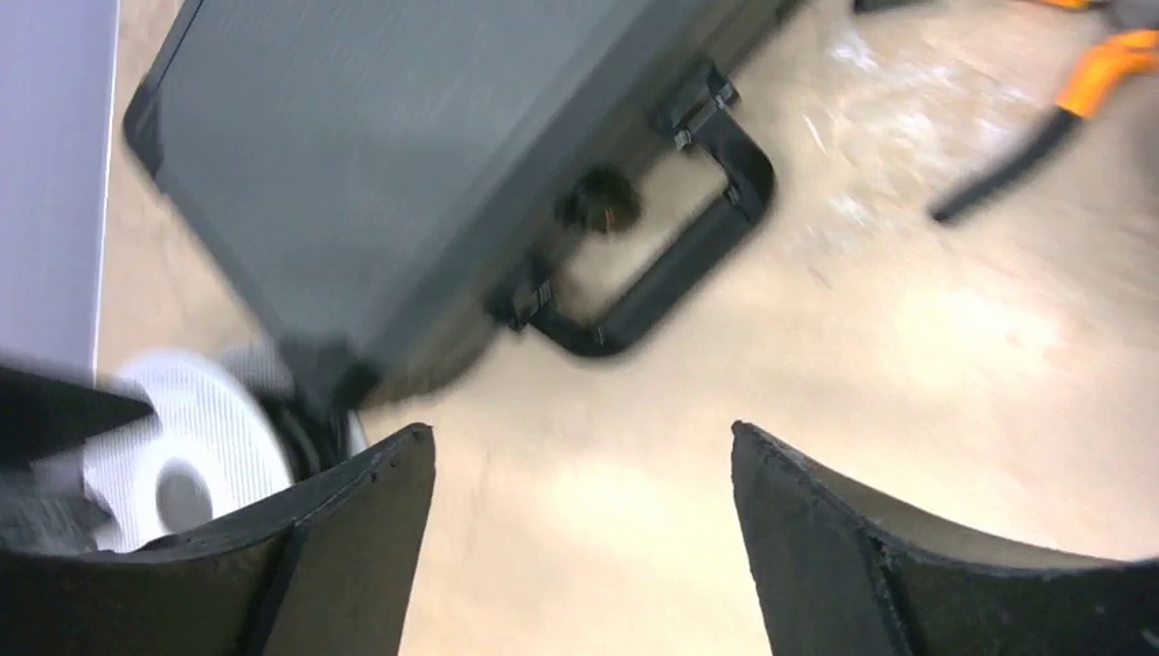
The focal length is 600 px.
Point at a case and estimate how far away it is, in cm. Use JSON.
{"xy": [392, 149], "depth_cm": 24.8}
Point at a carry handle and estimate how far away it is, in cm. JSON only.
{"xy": [697, 123], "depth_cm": 25.4}
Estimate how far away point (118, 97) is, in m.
0.475
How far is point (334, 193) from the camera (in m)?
0.261
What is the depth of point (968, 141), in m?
0.254
